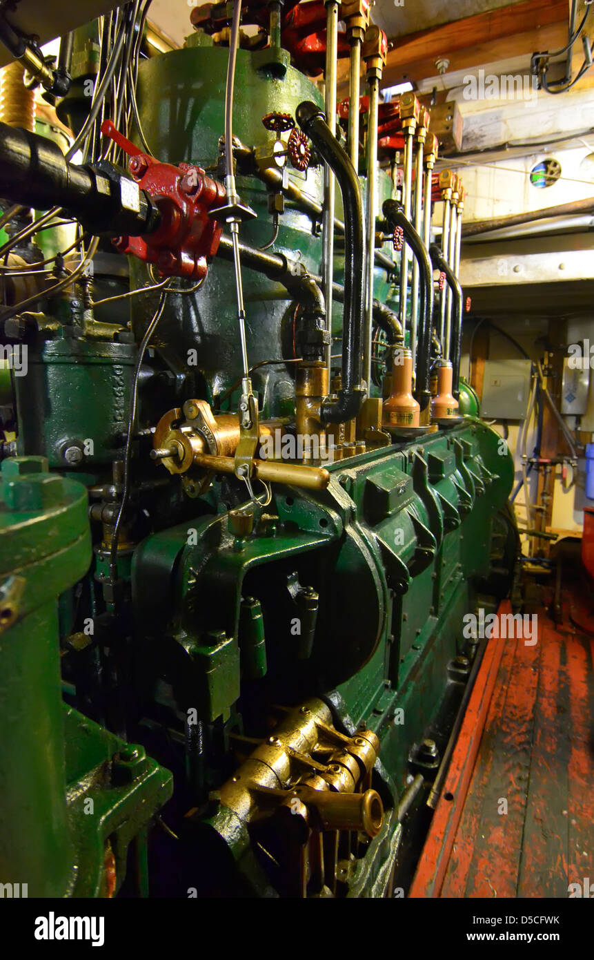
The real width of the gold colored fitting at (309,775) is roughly 221 millimetres.
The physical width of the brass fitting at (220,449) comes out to 139 millimetres.
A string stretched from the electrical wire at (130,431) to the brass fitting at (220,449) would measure 201 millimetres.
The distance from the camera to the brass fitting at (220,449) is 1026 millimetres.
